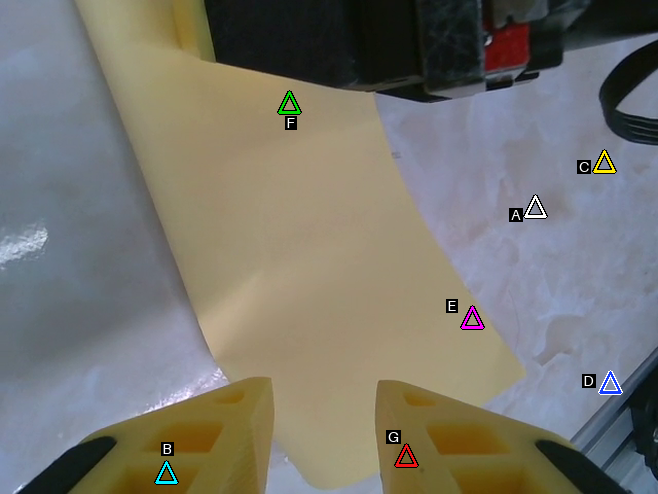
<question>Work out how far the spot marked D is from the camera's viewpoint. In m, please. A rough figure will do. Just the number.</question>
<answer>0.28</answer>
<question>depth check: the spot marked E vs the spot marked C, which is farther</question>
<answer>spot marked C</answer>
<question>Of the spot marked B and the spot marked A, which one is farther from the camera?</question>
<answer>spot marked A</answer>
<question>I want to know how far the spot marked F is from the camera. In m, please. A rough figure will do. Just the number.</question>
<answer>0.14</answer>
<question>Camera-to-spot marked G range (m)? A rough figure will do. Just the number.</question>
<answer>0.06</answer>
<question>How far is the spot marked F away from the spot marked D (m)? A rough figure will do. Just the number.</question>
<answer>0.29</answer>
